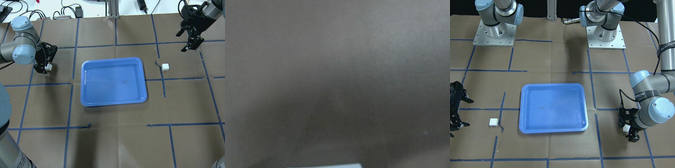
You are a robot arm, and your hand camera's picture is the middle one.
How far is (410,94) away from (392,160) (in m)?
0.03

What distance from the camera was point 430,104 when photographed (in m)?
0.16

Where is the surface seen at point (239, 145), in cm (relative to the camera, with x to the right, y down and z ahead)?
(-4.0, 2.5, 15.3)

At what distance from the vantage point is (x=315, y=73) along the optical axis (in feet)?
0.50

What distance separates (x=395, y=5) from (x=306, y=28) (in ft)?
0.12

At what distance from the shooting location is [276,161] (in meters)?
0.16

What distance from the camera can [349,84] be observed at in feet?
0.51

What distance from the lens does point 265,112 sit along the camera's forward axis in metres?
0.15

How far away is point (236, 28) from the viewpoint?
14.3 cm

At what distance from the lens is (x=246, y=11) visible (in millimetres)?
142

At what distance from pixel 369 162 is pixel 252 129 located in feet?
0.17

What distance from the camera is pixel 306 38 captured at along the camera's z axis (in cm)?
14.8

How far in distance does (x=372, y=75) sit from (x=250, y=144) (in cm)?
5.8

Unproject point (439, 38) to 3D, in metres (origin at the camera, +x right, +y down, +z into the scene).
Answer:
(0.042, -0.019, 0.157)

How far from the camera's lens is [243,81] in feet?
0.48

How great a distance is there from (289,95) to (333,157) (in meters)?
0.03

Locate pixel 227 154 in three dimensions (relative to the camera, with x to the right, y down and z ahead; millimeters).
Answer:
(-45, 29, 153)
